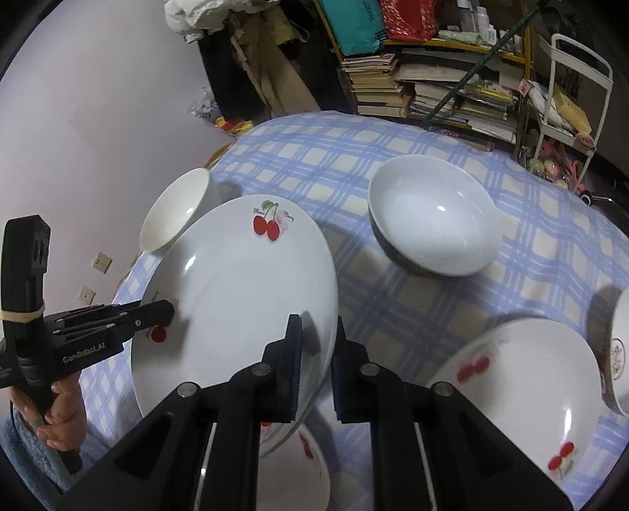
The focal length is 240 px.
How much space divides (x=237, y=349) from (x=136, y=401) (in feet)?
0.83

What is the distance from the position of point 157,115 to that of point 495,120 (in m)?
1.38

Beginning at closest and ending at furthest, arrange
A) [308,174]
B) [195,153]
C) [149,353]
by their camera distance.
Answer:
[149,353] → [308,174] → [195,153]

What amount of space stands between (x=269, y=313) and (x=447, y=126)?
3.170ft

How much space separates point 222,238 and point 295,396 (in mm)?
153

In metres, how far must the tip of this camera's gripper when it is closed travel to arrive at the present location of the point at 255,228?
0.09

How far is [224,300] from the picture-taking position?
0.574 ft

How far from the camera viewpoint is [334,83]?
31.97 inches

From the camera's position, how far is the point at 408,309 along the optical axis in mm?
180

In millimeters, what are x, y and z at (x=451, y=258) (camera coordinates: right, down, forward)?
(120, -3, 186)

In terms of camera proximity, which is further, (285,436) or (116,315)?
(116,315)

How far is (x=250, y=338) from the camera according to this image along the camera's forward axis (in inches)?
5.94

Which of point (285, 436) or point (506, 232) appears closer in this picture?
point (285, 436)

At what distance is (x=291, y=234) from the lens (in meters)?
0.15

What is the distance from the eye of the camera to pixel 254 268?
0.17 meters

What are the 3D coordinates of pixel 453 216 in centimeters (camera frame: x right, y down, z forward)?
(12.7, -4.0, 19.1)

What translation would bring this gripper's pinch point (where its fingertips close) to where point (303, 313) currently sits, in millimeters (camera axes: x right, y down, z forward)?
(-7, -6, 8)

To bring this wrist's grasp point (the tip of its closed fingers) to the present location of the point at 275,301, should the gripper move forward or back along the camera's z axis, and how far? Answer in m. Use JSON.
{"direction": "forward", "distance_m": 0.025}

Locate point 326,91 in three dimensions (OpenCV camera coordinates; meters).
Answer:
(0.058, -0.728, 0.858)

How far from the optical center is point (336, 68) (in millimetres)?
745

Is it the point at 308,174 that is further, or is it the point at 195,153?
the point at 195,153

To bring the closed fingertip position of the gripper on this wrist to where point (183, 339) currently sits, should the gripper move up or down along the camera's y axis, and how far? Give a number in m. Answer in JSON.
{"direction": "down", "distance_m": 0.029}

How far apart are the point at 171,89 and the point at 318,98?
683 mm

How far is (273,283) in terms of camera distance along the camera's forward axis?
0.16m

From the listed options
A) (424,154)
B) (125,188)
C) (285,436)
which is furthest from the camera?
(125,188)

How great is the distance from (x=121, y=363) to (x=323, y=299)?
0.37 m

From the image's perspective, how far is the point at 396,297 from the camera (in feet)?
0.62
